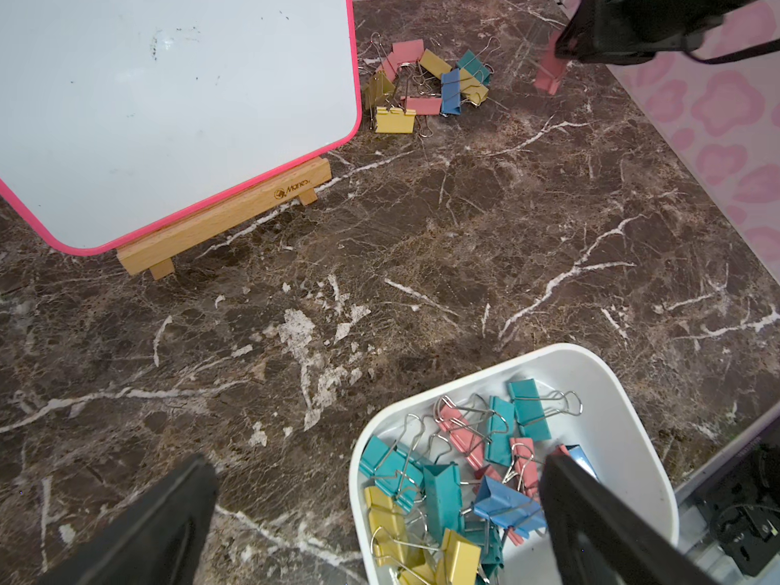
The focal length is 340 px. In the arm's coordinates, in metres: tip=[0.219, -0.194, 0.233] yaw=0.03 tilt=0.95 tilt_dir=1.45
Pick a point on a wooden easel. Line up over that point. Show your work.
Wooden easel: at (226, 219)
Spot straight below the gripper: (326, 464)
Gap right in the picture ~ -0.101 m
Gap up in the picture ~ 0.176 m
Picture right, in the arm's axes = (cos(yaw), sin(yaw)) = (cos(0.03), sin(0.03)) = (1.000, 0.030)
Picture up, in the arm's axes = (-sin(yaw), cos(yaw)) = (-0.030, 1.000)
Move = gap right * picture right + gap up * picture up = -0.101 * (1.000, 0.030) + 0.176 * (-0.030, 1.000) = (-0.106, 0.173) m
Goal = tip + move = (0.219, -0.194) + (-0.106, 0.173) = (0.113, -0.021) m
Length of the move = sqrt((-0.106)**2 + 0.173**2) = 0.203 m
Lined up before the move (within 0.02 m)? 0.203 >= 0.02, so no
